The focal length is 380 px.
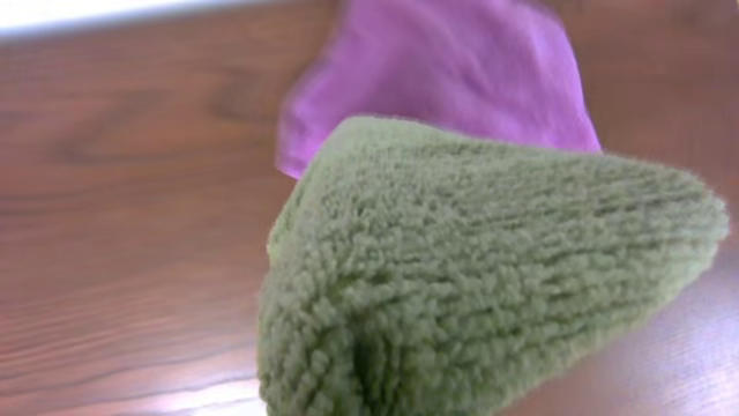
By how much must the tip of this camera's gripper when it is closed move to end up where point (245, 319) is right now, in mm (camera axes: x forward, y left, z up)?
(243, 109, -67)

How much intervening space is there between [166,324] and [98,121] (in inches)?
7.65

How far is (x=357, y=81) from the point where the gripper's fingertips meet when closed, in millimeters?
281

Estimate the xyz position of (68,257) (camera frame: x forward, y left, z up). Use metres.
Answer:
(0.328, 0.263, -0.045)

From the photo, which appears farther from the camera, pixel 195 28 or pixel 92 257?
pixel 195 28

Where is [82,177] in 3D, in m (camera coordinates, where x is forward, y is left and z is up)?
(0.335, 0.256, 0.026)

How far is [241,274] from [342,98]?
183 mm

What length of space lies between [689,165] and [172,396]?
0.56m

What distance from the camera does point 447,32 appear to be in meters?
0.32

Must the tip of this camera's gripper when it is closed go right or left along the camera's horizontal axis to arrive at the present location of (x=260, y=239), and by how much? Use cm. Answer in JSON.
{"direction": "left", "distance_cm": 9.7}

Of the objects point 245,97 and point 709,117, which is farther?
point 709,117

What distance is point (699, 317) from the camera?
1.240 ft

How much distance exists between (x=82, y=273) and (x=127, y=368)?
9.3 cm

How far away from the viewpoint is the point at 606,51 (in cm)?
39.2

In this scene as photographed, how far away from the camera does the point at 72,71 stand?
34.1 centimetres

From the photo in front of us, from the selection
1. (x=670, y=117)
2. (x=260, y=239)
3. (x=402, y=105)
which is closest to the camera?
(x=402, y=105)

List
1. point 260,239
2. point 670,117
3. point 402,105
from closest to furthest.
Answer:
point 402,105, point 260,239, point 670,117

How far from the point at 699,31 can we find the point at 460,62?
303 mm

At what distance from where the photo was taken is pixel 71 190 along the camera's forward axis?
0.33m

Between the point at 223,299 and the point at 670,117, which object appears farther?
the point at 670,117

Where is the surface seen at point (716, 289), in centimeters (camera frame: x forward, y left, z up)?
(38.2, -36.0, -8.5)

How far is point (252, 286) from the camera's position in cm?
34.0

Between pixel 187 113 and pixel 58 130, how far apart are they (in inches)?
4.51

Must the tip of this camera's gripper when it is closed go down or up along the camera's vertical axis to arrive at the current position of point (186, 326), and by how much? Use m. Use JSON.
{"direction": "down", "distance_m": 0.072}

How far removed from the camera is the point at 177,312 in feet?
1.09

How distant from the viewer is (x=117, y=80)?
1.129ft

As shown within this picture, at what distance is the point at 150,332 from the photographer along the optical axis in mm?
329
